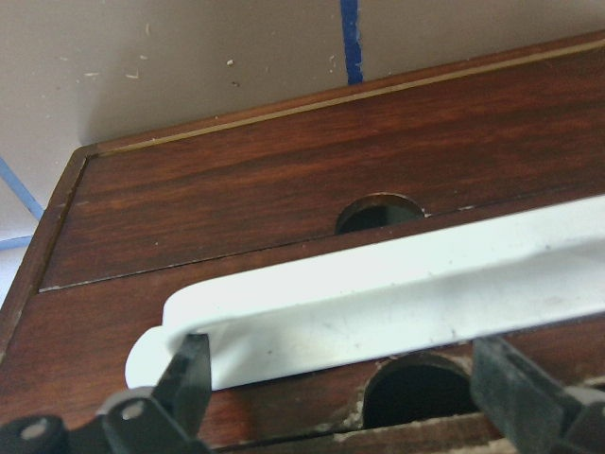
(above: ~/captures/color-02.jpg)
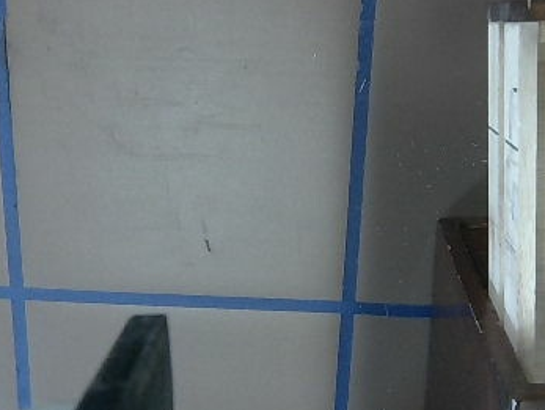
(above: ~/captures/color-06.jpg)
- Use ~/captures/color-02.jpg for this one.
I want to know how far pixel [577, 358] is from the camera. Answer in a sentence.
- Looking through the camera, pixel [577, 358] is about 13 centimetres away.
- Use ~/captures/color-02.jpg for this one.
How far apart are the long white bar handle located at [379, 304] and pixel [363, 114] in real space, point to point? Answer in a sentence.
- The vector from the long white bar handle located at [379, 304] to pixel [363, 114] has a length of 14 centimetres.
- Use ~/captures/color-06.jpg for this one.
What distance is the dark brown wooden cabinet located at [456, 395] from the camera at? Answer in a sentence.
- Looking through the camera, the dark brown wooden cabinet located at [456, 395] is about 43 centimetres away.
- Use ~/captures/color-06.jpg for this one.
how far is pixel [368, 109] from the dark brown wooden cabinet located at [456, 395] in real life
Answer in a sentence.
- The Euclidean distance from the dark brown wooden cabinet located at [456, 395] to pixel [368, 109] measures 19 centimetres.
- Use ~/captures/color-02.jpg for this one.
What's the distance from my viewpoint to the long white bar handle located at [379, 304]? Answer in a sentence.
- The picture puts the long white bar handle located at [379, 304] at a depth of 14 centimetres.
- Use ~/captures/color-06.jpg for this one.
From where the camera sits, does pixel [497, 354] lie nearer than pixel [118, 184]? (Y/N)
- Y
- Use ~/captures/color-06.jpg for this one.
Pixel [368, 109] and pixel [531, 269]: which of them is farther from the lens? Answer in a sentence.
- Between pixel [368, 109] and pixel [531, 269], the more distant from the lens is pixel [368, 109].
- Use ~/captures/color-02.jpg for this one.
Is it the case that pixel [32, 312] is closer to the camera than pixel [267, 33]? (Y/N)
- Y
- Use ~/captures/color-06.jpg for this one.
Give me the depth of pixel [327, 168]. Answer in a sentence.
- Relative to the camera, pixel [327, 168] sits at a depth of 50 centimetres.
